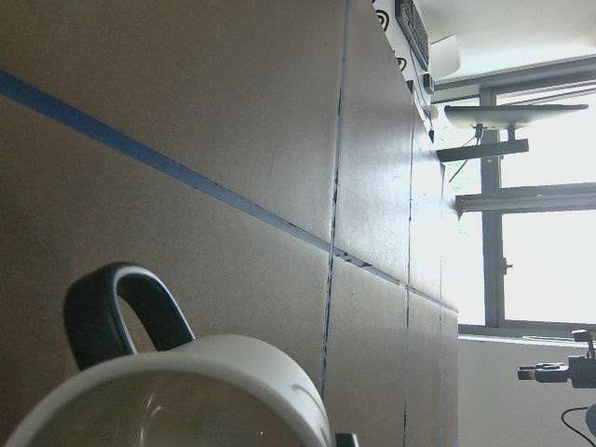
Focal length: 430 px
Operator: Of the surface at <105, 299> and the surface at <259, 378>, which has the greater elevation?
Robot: surface at <259, 378>
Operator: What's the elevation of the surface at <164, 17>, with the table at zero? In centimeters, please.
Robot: 0.0
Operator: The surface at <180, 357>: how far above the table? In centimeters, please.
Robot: 9.7
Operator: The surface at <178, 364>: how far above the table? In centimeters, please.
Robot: 9.7
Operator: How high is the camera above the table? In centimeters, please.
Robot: 18.4
